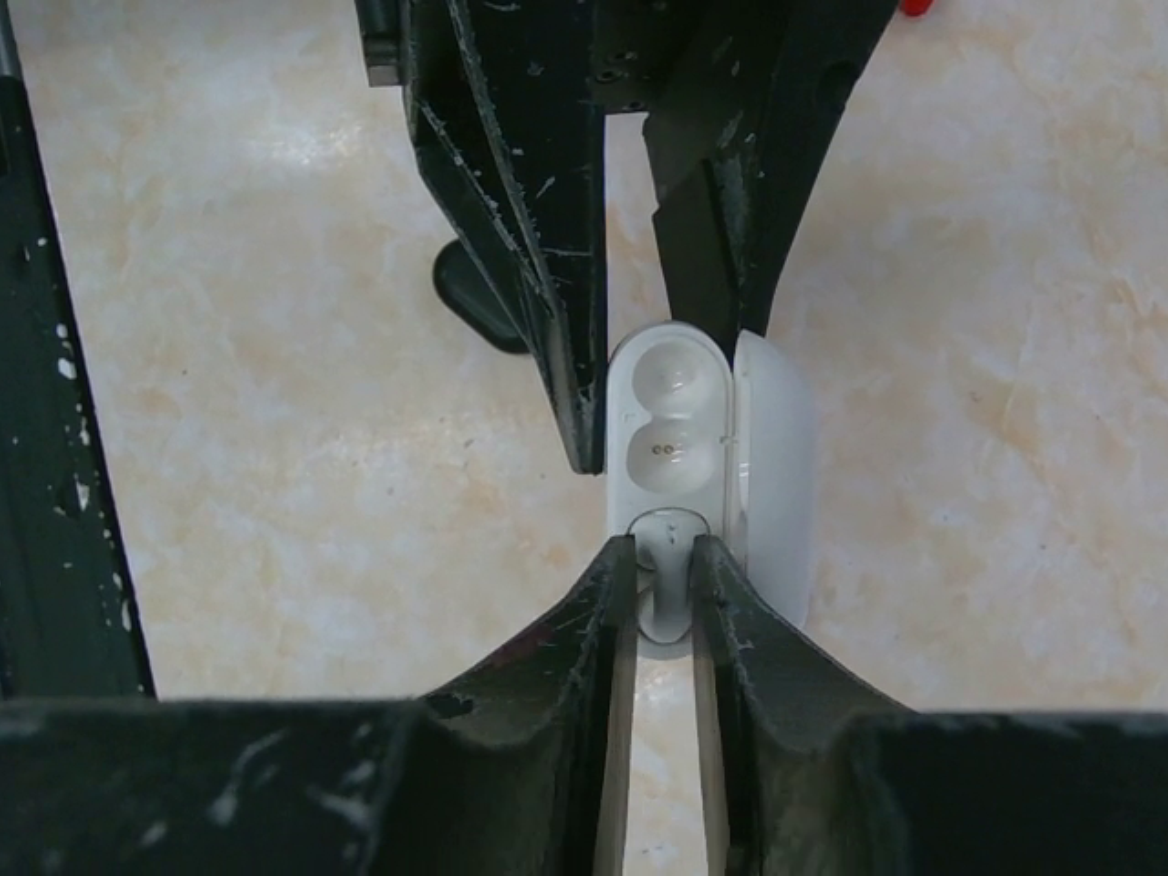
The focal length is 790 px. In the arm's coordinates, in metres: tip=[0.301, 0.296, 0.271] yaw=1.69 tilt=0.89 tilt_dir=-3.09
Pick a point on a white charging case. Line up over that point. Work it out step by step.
White charging case: pixel (710, 427)
Spot straight below the gripper: (665, 552)
Error right in the picture ~ 0.009 m
Error up in the picture ~ 0.024 m
Picture right, in the arm's axes = (cos(yaw), sin(yaw)) = (cos(1.69), sin(1.69)) = (-0.119, 0.993)
Picture up, in the arm's axes = (-sin(yaw), cos(yaw)) = (-0.993, -0.119)
Move = error right * picture right + error up * picture up = 0.009 * (-0.119, 0.993) + 0.024 * (-0.993, -0.119) = (-0.025, 0.006) m
New position = tip + move = (0.301, 0.296) + (-0.025, 0.006) = (0.276, 0.302) m
Distance to move = sqrt((-0.025)**2 + 0.006**2) = 0.026 m
Lined up already (within 0.02 m)? 0.026 >= 0.02, so no
